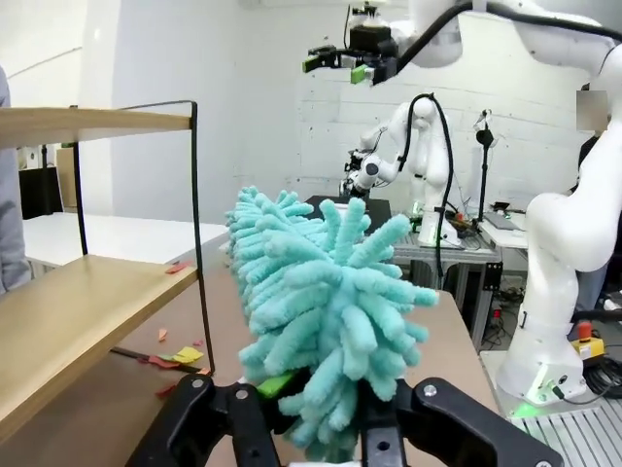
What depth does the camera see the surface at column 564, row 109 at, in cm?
259.1 cm
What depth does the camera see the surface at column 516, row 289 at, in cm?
284.7 cm
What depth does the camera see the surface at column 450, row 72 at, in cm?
268.0 cm
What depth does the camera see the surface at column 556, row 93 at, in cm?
256.3 cm
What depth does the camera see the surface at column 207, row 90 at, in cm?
246.6 cm
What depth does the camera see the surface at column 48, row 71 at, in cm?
315.4 cm
